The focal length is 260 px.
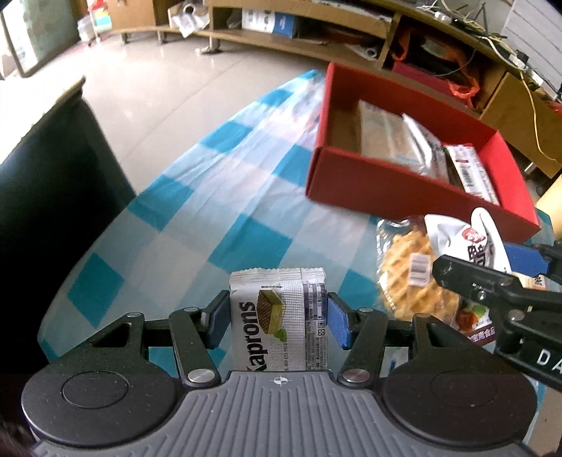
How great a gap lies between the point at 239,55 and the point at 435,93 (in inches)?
31.57

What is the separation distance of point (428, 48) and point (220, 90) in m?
0.76

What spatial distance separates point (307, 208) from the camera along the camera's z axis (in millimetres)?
252

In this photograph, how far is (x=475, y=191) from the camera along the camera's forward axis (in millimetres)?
260

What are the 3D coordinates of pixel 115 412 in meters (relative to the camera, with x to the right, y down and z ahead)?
(-0.037, 0.039, 0.040)

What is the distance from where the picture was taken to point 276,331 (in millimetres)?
139

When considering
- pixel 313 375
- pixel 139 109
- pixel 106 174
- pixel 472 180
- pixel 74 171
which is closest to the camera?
pixel 313 375

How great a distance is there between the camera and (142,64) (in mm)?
913

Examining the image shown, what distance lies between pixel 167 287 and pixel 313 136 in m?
0.23

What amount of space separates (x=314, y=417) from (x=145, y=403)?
0.125ft

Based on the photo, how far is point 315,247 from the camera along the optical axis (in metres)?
0.23

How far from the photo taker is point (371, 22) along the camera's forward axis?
0.56 metres

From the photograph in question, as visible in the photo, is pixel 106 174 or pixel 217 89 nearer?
pixel 106 174

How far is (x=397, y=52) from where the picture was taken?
65.4cm

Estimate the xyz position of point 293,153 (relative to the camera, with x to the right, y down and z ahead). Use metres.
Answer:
(0.014, -0.095, 0.285)

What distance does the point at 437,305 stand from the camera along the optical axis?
0.567 feet

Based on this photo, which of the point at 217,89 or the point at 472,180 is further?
the point at 217,89

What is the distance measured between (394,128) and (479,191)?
137 millimetres

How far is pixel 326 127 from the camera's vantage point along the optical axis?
0.683 ft

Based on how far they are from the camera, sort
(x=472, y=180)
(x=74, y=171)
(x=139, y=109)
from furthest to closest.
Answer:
(x=139, y=109)
(x=472, y=180)
(x=74, y=171)

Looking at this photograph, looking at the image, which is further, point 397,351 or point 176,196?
point 176,196

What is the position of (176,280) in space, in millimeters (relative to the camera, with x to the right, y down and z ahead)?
(-89, 36, 211)

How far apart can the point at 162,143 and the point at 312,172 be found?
59.7 cm
